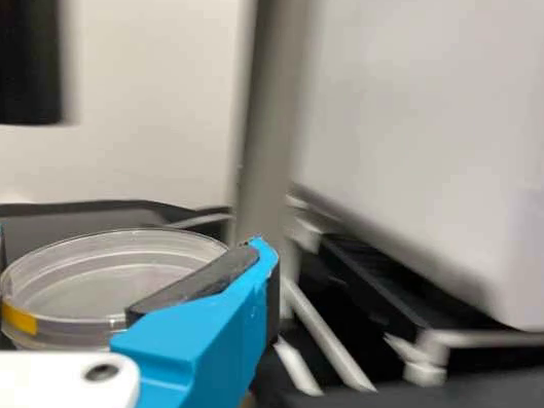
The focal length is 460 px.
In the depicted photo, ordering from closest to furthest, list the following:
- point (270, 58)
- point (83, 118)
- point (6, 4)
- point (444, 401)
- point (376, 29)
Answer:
point (6, 4), point (444, 401), point (270, 58), point (376, 29), point (83, 118)

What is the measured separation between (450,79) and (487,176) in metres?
0.06

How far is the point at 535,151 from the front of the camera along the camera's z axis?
0.767ft

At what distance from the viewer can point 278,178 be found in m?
0.27

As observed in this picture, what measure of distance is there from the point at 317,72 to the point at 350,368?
25.7cm

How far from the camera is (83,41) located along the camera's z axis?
0.84 meters

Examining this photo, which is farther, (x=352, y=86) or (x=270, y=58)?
(x=352, y=86)

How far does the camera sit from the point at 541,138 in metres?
0.23

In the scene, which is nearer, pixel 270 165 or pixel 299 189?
pixel 270 165

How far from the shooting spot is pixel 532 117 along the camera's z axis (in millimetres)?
232

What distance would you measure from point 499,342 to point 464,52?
17.8 cm

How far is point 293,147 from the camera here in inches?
10.70

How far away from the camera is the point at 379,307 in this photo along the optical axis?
0.33 metres

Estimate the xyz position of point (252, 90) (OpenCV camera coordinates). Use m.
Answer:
(-0.012, -0.067, 0.275)

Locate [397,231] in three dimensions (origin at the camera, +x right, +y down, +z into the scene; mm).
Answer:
(86, 19, 321)

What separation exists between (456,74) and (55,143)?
2.644ft

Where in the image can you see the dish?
[98,293]

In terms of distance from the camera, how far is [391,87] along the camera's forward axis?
1.068ft
